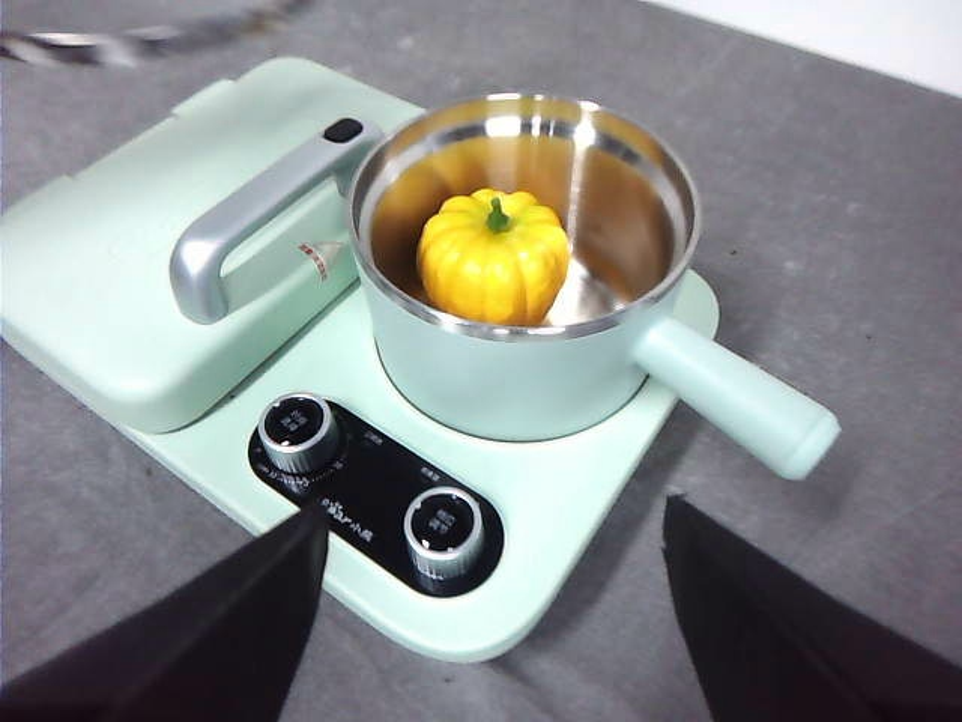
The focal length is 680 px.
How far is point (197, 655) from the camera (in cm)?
7.9
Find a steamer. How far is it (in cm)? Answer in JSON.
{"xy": [504, 376], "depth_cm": 28.5}
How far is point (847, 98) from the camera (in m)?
0.598
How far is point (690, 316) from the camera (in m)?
0.378
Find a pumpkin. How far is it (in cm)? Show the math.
Position in the image: (493, 256)
Opposite edges: (418, 246), (569, 265)
Apparent size = √((569 − 418)² + (265 − 246)²) = 152 px
Real size ≈ 7.8 cm
Depth = focal length × real size ÷ apparent size = 680 × 7.8 ÷ 152 = 34.9 cm
